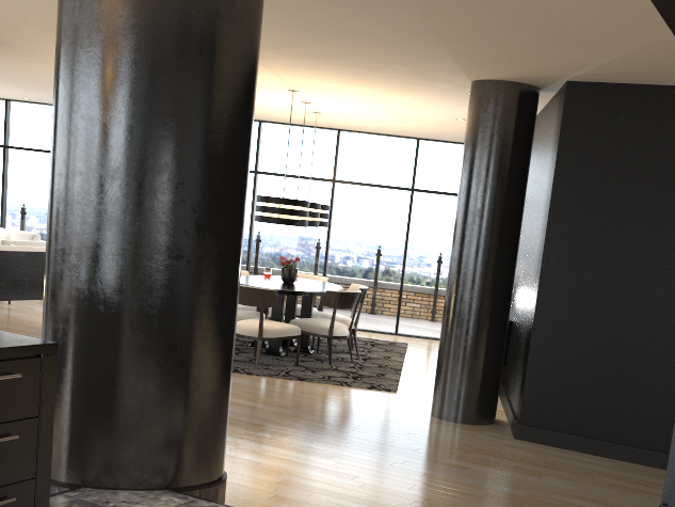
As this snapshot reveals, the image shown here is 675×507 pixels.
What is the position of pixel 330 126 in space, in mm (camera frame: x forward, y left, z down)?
(13141, 90, -1691)

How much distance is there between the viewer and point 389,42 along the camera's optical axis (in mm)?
6543

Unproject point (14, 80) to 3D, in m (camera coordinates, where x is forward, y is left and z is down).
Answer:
(12.17, 3.93, -2.07)

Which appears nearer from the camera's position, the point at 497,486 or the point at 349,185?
the point at 497,486

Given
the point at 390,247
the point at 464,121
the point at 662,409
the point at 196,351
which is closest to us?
the point at 196,351

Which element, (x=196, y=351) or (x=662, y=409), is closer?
(x=196, y=351)

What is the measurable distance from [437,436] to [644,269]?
1.97m

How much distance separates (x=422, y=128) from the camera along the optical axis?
39.1ft

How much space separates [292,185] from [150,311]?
929cm

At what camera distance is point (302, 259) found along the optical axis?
13483 mm

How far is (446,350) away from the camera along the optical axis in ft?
25.3

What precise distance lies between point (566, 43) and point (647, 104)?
4.32 feet

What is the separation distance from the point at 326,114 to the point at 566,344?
548 centimetres

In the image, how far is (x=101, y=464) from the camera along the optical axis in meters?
4.26

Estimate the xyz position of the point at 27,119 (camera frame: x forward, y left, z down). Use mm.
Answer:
(15131, 4723, -2004)

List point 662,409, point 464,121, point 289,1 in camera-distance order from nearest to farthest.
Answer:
point 289,1, point 662,409, point 464,121

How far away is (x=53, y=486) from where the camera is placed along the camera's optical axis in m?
4.30

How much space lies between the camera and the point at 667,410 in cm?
670

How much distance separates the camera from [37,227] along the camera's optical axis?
1516 cm

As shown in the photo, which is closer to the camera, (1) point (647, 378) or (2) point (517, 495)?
(2) point (517, 495)

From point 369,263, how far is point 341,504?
838 cm

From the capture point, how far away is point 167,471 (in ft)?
14.2

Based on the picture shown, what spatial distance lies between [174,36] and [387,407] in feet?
14.8
